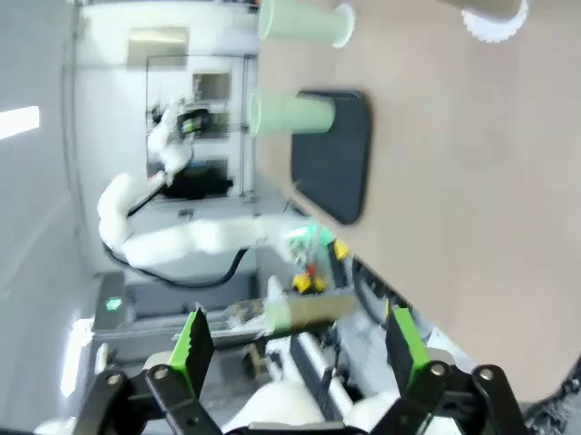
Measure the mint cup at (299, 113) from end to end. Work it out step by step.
True span ≈ 17.3 cm
Edges: (249, 113), (334, 113)
Span in pixels = 334 - 249 = 85 px
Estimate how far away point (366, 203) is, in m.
0.573
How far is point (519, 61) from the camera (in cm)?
25.5
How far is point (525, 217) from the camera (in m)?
0.285
